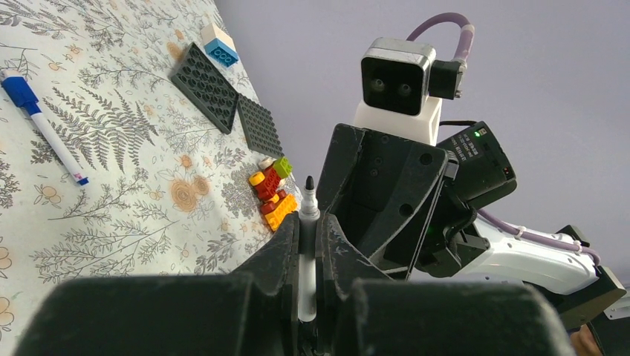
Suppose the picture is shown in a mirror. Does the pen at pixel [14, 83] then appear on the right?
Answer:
yes
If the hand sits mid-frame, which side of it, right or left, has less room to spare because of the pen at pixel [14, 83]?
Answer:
left
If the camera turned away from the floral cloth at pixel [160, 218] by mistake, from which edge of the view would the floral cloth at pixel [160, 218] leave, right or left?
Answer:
left
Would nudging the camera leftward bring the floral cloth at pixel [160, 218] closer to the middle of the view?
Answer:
yes
